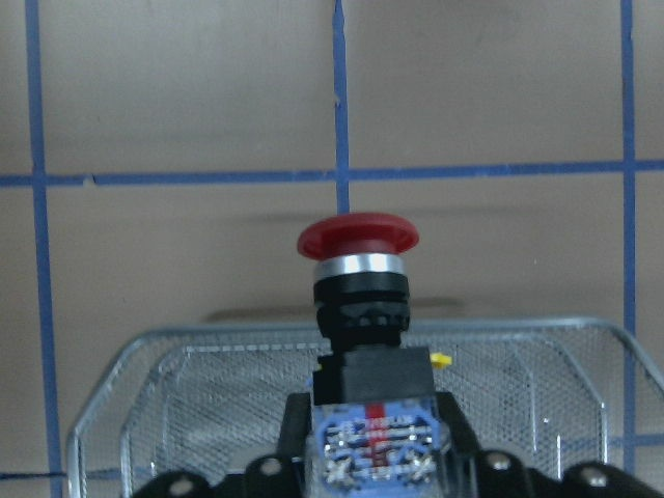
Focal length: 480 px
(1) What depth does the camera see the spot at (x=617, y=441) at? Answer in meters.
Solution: 0.408m
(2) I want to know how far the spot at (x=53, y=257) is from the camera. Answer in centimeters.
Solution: 38.1cm
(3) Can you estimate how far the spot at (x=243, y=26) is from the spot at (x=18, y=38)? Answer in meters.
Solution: 0.176m
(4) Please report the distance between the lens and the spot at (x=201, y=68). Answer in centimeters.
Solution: 38.1cm
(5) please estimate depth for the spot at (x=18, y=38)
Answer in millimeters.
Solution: 374mm
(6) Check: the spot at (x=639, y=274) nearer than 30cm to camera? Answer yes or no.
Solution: no
